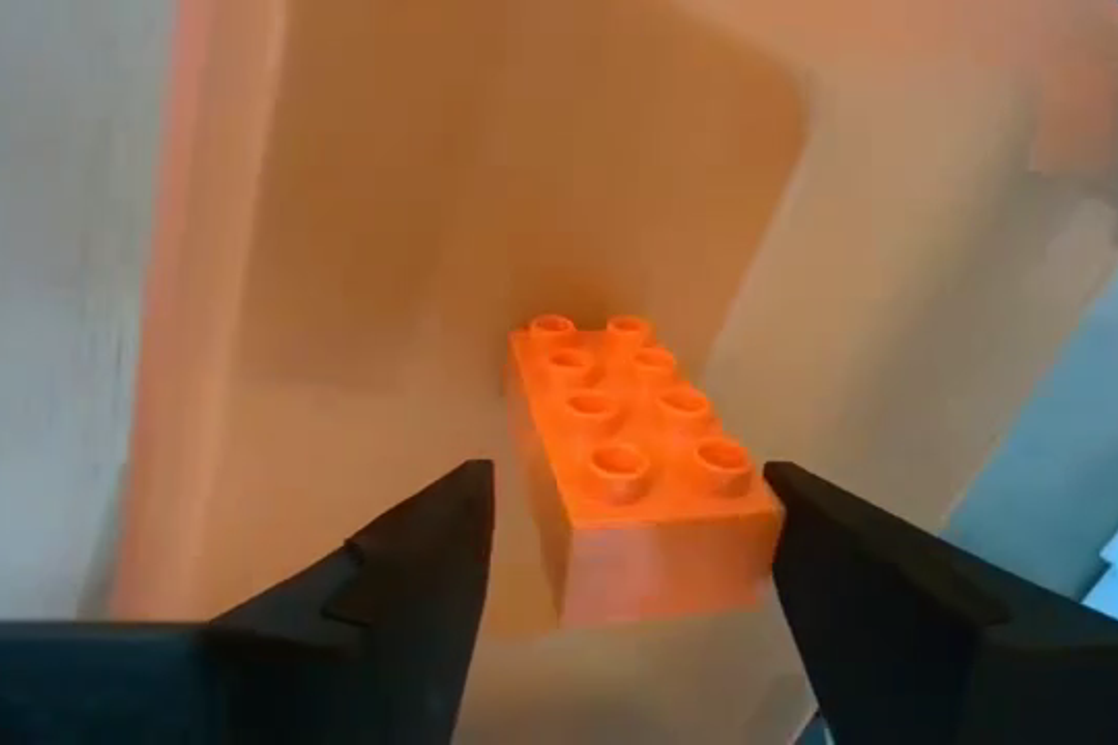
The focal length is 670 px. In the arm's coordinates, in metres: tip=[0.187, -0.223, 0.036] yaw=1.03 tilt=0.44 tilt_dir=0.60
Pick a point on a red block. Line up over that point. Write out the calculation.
Red block: pixel (634, 466)
Spot straight below the gripper: (639, 495)
Offset right in the picture: about -0.005 m
Offset up in the picture: about 0.013 m
Picture right, in the arm's axes = (cos(yaw), sin(yaw)) = (cos(1.03), sin(1.03)) = (0.515, 0.857)
Picture up, in the arm's axes = (-sin(yaw), cos(yaw)) = (-0.857, 0.515)
Move = offset right * picture right + offset up * picture up = -0.005 * (0.515, 0.857) + 0.013 * (-0.857, 0.515) = (-0.014, 0.002) m
Target = tip + move = (0.187, -0.223) + (-0.014, 0.002) = (0.173, -0.221) m
Distance to move = sqrt((-0.014)^2 + 0.002^2) = 0.014 m
Already lined up (within 0.02 m)? 0.014 < 0.02, so yes
